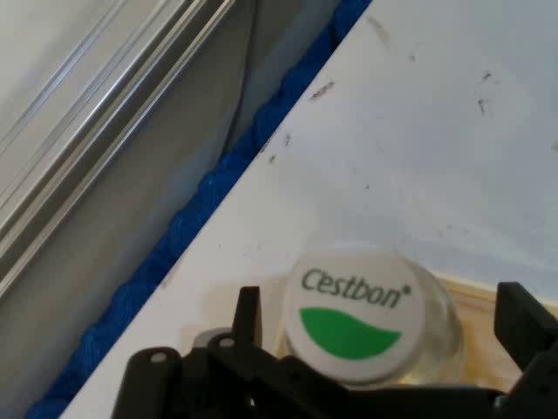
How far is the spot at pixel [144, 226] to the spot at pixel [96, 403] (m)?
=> ~0.363m
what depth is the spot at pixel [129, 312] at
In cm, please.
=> ~64.9cm
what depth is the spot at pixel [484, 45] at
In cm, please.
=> ~33.4cm
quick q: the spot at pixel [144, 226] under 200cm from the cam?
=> yes
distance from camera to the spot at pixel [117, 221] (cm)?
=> ~62.0cm
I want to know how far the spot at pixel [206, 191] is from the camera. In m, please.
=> ~0.705m
